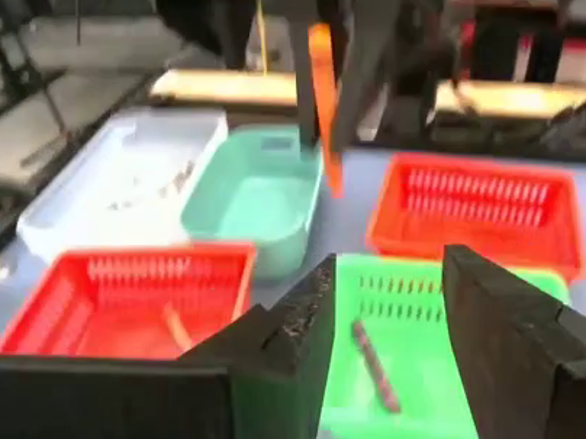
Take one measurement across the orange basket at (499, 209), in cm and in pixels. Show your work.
True size ≈ 15.1 cm
Edges: (380, 199), (580, 229)
Apparent size = √((580 - 380)² + (229 - 199)²) = 202 px
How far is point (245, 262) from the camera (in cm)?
34.8
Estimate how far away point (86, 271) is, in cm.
36.2
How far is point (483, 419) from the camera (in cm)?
8.1
